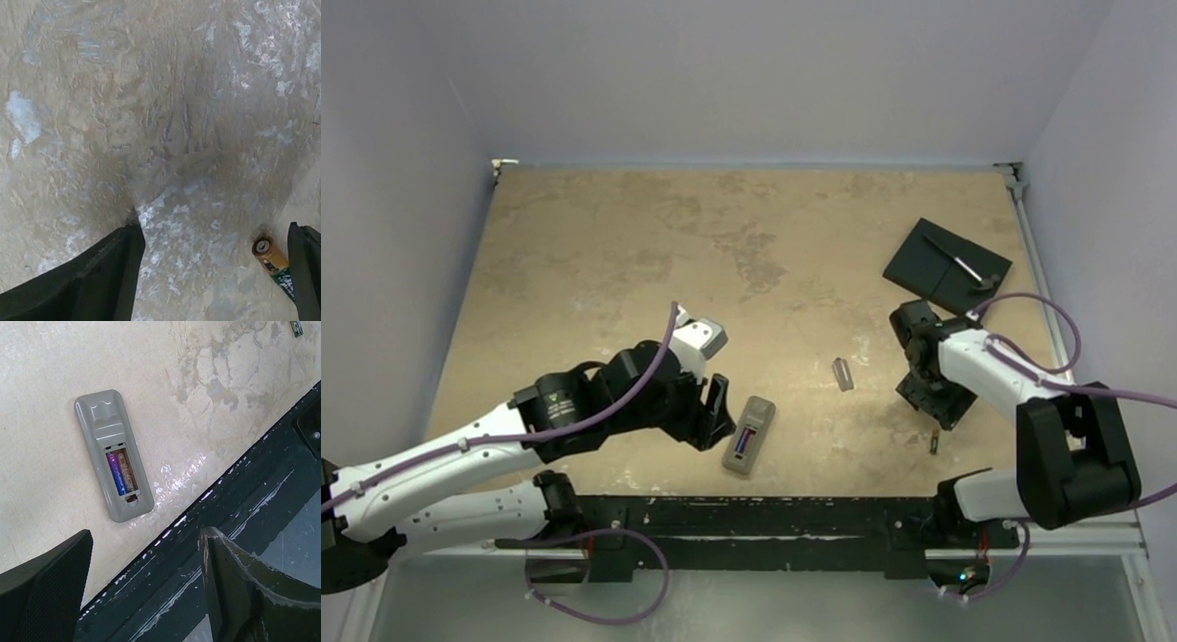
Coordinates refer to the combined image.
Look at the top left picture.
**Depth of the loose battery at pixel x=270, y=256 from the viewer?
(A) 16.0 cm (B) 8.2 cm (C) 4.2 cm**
(A)

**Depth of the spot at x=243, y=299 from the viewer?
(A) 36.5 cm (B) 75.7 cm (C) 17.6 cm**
(C)

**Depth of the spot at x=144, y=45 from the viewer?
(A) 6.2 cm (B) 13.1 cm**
(B)

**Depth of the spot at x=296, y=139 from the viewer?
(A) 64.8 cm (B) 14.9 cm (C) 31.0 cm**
(B)

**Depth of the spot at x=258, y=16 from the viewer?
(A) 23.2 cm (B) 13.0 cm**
(B)

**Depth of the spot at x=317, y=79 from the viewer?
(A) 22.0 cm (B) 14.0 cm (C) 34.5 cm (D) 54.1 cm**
(B)

